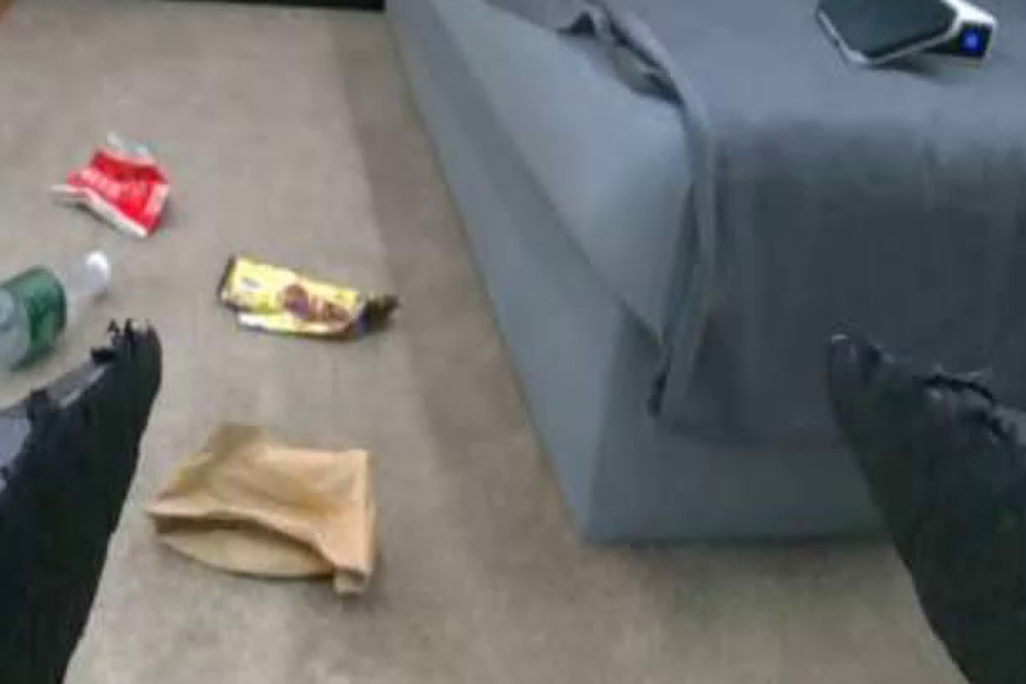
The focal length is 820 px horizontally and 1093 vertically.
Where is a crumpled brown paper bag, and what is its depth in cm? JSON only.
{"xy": [267, 507], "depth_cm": 64.8}
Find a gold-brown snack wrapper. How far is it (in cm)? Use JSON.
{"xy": [300, 300], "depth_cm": 93.1}
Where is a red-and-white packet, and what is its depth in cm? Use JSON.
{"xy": [116, 185], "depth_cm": 109.8}
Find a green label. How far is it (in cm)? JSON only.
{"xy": [32, 310], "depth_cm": 79.3}
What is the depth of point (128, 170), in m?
1.09
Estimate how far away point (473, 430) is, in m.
0.83
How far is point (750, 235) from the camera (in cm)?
53.7
